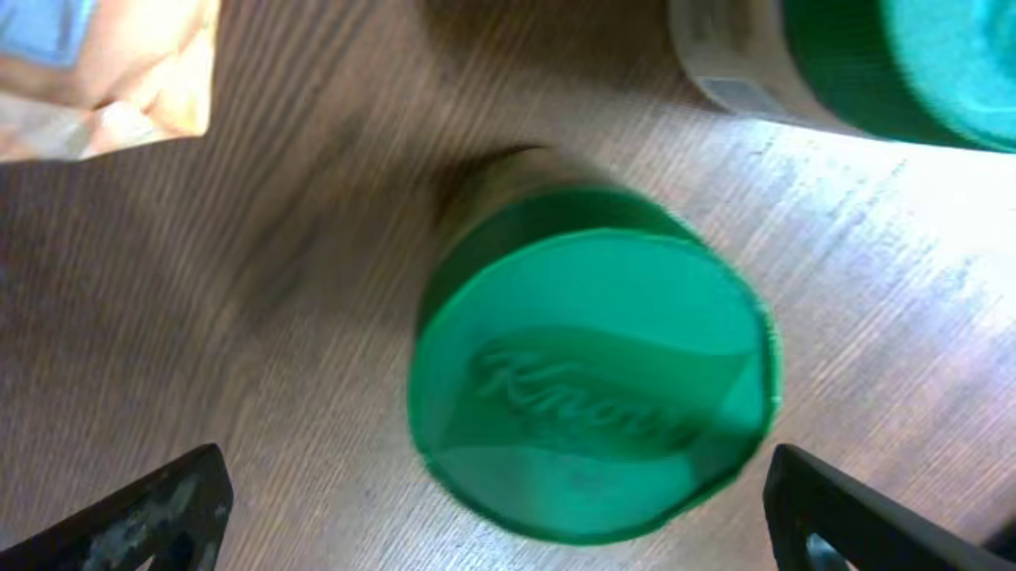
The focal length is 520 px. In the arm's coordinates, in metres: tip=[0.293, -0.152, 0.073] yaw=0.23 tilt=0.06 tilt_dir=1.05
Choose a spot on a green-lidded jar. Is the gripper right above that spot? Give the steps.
Green-lidded jar: at (594, 375)
Where the gripper would land: (502, 472)
Gap right in the picture ≈ 0.015 m
Gap up in the picture ≈ 0.021 m
Picture right, in the arm's axes = (cos(yaw), sin(yaw)) = (cos(0.23), sin(0.23)) = (0.974, 0.228)
Picture up, in the arm's axes = (-sin(yaw), cos(yaw)) = (-0.228, 0.974)
Move = gap right × picture right + gap up × picture up = 0.015 × (0.974, 0.228) + 0.021 × (-0.228, 0.974) = (0.010, 0.024) m
Goal = tip + move = (0.293, -0.152) + (0.010, 0.024) = (0.303, -0.128) m
Length of the move = √(0.010² + 0.024²) = 0.026 m
Lined up (within 0.02 m)? 0.026 ≥ 0.02, so no
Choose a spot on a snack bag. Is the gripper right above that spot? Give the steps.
Snack bag: at (103, 57)
Where the gripper would land: (502, 472)
Gap right in the picture ≈ -0.083 m
Gap up in the picture ≈ 0.072 m
Picture right, in the arm's axes = (cos(yaw), sin(yaw)) = (cos(0.23), sin(0.23)) = (0.974, 0.228)
Picture up, in the arm's axes = (-sin(yaw), cos(yaw)) = (-0.228, 0.974)
Move = gap right × picture right + gap up × picture up = -0.083 × (0.974, 0.228) + 0.072 × (-0.228, 0.974) = (-0.097, 0.051) m
Goal = tip + move = (0.293, -0.152) + (-0.097, 0.051) = (0.196, -0.101) m
Length of the move = √((-0.097)² + 0.051²) = 0.110 m
Lined up (within 0.02 m)? 0.110 ≥ 0.02, so no
